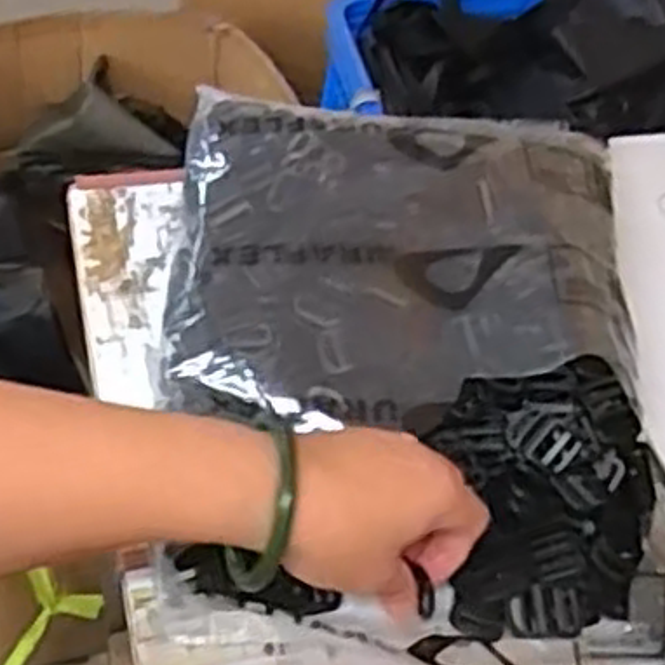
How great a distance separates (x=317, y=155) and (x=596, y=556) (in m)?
0.273

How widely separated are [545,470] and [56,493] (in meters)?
0.270

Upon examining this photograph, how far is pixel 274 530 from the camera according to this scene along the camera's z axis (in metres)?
0.436

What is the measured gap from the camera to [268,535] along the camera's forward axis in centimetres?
43.5

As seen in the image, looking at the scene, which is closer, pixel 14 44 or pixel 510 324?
pixel 510 324

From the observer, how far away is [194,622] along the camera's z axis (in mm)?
508

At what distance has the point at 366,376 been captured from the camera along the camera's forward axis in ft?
1.899

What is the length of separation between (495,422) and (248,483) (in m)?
0.194

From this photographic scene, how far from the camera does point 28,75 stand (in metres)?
1.183

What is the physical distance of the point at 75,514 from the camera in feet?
1.309

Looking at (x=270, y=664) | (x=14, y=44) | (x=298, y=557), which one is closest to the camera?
(x=298, y=557)

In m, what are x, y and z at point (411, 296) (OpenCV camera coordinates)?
(0.043, -0.019, 0.604)

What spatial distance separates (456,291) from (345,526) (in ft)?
0.649

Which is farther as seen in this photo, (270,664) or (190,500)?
(270,664)

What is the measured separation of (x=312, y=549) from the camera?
1.463 ft

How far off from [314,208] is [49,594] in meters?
0.561

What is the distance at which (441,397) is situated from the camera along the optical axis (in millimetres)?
574

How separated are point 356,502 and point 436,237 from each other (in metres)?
0.225

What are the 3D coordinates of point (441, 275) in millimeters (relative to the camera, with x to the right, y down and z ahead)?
(59, -31, 609)

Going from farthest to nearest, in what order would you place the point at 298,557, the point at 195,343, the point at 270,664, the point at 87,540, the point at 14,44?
the point at 14,44
the point at 195,343
the point at 270,664
the point at 298,557
the point at 87,540

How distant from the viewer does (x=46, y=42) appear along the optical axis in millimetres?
1172

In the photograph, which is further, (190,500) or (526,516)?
(526,516)

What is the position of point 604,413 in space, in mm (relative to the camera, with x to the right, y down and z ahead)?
(142, 42, 587)
